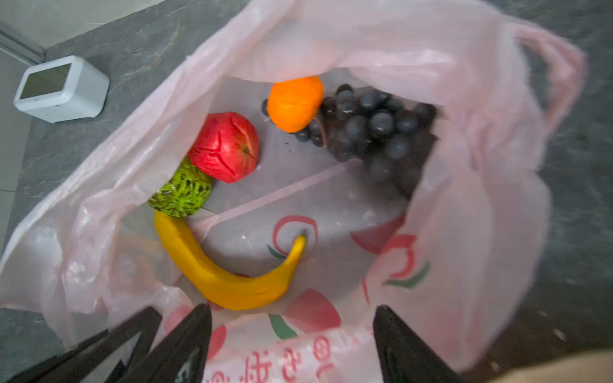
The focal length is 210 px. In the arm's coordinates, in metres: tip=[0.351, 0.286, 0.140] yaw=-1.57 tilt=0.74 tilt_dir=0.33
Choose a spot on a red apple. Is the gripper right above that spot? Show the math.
Red apple: at (224, 150)
Spot straight below the gripper: (327, 275)
Gap right in the picture ≈ -0.085 m
Gap up in the picture ≈ 0.110 m
Picture right, in the arm's axes = (cos(yaw), sin(yaw)) = (cos(-1.57), sin(-1.57)) = (0.001, -1.000)
Picture up, in the arm's axes = (-sin(yaw), cos(yaw)) = (1.000, 0.001)
Move = gap right * picture right + gap up * picture up = -0.085 * (0.001, -1.000) + 0.110 * (1.000, 0.001) = (0.110, 0.085) m
New position = tip + move = (0.351, 0.286) + (0.110, 0.085) = (0.461, 0.371) m
Distance to move = sqrt(0.110^2 + 0.085^2) = 0.139 m
Lined up (within 0.02 m)? 0.139 >= 0.02, so no
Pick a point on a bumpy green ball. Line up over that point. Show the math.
Bumpy green ball: at (179, 198)
Spot straight below the gripper: (327, 275)
Gap right in the picture ≈ -0.146 m
Gap up in the picture ≈ 0.074 m
Picture right, in the arm's axes = (cos(yaw), sin(yaw)) = (cos(-1.57), sin(-1.57)) = (0.001, -1.000)
Picture up, in the arm's axes = (-sin(yaw), cos(yaw)) = (1.000, 0.001)
Move = gap right * picture right + gap up * picture up = -0.146 * (0.001, -1.000) + 0.074 * (1.000, 0.001) = (0.074, 0.146) m
New position = tip + move = (0.351, 0.286) + (0.074, 0.146) = (0.425, 0.432) m
Distance to move = sqrt(0.074^2 + 0.146^2) = 0.164 m
Lined up already (within 0.02 m)? 0.164 >= 0.02, so no
